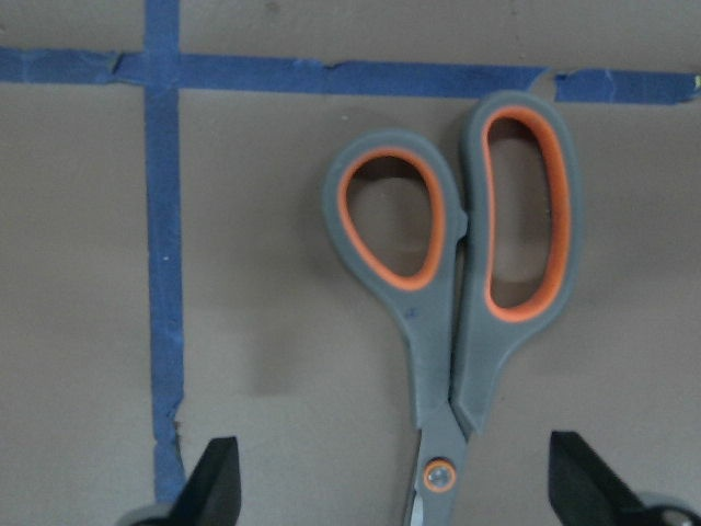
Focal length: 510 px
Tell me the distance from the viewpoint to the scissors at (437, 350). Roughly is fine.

0.16 m

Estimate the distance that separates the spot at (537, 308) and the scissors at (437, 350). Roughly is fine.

0.03 m

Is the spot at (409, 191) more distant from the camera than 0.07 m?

yes

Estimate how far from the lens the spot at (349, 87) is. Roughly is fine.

0.15 m

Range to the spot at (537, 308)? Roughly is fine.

0.16 m

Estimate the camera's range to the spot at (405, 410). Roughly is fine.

0.17 m

